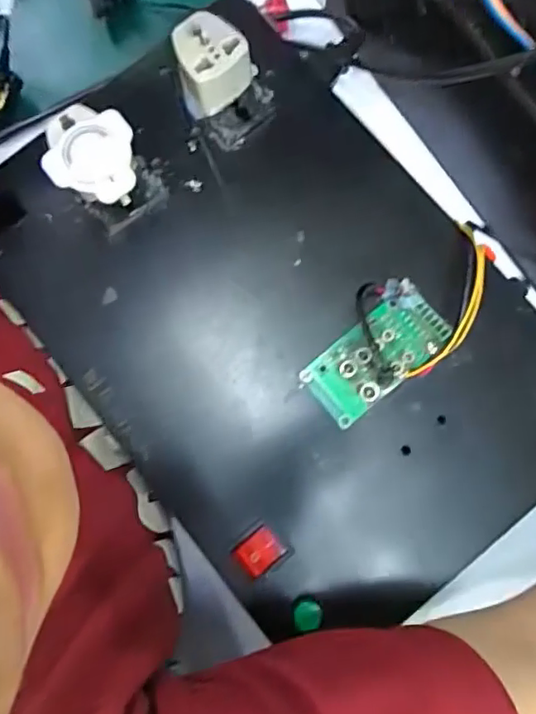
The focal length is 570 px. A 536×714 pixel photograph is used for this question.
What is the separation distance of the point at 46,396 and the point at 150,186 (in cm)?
13.3

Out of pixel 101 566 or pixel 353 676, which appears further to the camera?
pixel 101 566

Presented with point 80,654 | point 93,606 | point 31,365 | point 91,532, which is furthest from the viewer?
point 31,365

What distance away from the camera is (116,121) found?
299 mm

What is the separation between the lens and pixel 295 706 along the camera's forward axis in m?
0.205

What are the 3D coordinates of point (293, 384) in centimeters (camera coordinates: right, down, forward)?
(2.5, 2.7, 55.3)

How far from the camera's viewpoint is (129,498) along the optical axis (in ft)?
1.005

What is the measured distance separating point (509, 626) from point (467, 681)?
4.1 cm

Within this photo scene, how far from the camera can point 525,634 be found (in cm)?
24.6

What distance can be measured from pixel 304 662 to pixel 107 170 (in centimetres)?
25.0

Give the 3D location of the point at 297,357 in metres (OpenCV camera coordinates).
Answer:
(0.028, 0.000, 0.547)

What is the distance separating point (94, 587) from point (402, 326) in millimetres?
199

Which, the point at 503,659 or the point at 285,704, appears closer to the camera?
the point at 285,704

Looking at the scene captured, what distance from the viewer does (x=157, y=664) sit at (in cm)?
22.5

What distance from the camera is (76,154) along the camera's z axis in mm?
293

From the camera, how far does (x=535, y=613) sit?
0.840 ft

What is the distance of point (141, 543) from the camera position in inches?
11.29

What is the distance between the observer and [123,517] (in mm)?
289

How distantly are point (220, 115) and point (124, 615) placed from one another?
27.0 centimetres

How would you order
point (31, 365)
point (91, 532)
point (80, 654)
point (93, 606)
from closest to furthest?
point (80, 654) → point (93, 606) → point (91, 532) → point (31, 365)

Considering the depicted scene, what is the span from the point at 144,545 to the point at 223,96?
25.5 centimetres

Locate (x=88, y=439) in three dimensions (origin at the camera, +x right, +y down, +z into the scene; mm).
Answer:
(-101, 46, 319)
